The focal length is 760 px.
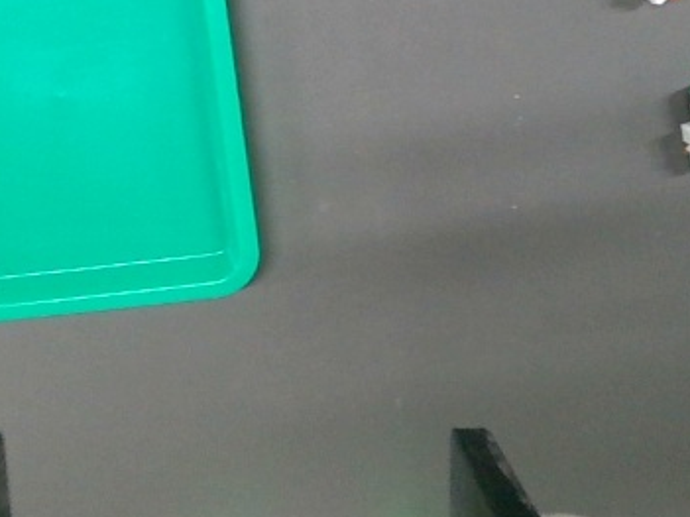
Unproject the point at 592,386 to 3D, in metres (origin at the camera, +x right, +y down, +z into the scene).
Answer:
(0.207, 0.106, 0.671)

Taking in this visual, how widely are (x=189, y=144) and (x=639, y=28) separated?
339 mm

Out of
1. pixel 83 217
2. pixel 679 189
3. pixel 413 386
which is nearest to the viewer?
pixel 83 217

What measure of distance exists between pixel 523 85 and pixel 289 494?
40.1 centimetres

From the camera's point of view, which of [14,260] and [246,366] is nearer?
[14,260]

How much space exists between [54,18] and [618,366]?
0.527 m

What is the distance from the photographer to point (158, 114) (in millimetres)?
547

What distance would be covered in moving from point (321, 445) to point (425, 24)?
0.362 metres

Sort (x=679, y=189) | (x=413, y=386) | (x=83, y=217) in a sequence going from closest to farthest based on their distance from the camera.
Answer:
1. (x=83, y=217)
2. (x=679, y=189)
3. (x=413, y=386)

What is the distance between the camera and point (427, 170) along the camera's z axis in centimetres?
58.4

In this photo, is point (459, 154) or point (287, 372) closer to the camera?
point (459, 154)

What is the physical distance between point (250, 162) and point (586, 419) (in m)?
0.366

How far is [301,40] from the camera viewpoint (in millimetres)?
538

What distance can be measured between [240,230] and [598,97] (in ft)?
0.930

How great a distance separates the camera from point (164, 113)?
547 millimetres

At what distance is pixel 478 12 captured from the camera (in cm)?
54.1

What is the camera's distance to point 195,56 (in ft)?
1.750

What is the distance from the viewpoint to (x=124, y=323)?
0.612 metres

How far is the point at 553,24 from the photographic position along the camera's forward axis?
55.0 centimetres

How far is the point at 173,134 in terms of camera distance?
554 mm

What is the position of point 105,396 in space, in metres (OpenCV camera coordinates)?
(-0.202, 0.115, 0.636)

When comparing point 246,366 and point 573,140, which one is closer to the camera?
point 573,140

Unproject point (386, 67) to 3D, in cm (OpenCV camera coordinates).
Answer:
(3.0, -13.9, 55.1)
